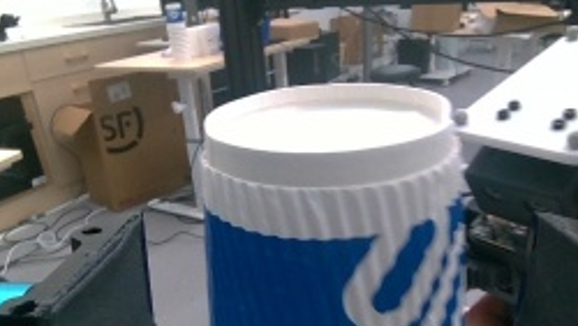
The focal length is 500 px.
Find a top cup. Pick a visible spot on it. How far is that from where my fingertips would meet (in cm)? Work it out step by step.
Where the fingertips would meet: at (334, 270), depth ~ 11.4 cm
Top cup: at (334, 297), depth ~ 10.2 cm
Forward = object depth - fingertip depth = 10.2 - 11.4 = -1.2 cm
Right of the fingertips ~ -0.1 cm
Down from the fingertips ~ 0.5 cm
Total distance = sqrt(forward**2 + right**2 + down**2) = sqrt((-1.2)**2 + (-0.1)**2 + 0.5**2) = 1.3 cm
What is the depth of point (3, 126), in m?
2.40
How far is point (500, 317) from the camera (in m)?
0.24
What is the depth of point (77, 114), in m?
2.41
